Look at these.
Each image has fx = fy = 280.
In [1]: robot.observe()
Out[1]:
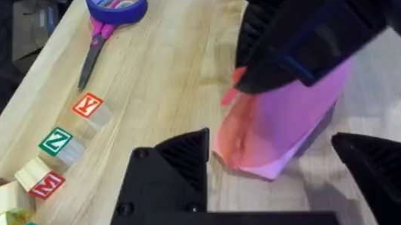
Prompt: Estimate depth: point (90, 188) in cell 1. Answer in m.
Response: 0.313

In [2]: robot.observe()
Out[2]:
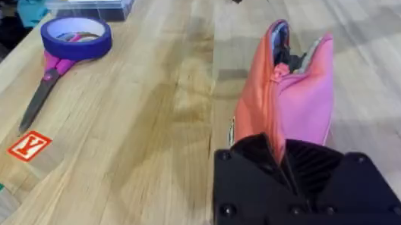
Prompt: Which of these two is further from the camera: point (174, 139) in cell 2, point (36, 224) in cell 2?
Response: point (174, 139) in cell 2

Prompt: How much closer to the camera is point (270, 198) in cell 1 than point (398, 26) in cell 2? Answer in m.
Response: 0.196

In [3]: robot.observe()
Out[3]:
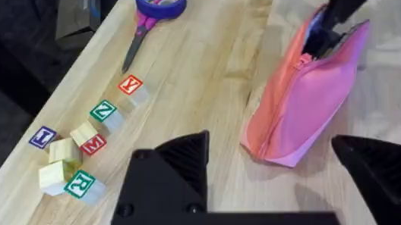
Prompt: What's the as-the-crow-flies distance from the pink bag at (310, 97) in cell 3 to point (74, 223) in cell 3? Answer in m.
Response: 0.323

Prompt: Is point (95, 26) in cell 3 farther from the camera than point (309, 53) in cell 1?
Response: yes

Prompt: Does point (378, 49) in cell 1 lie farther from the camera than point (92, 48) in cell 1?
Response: no

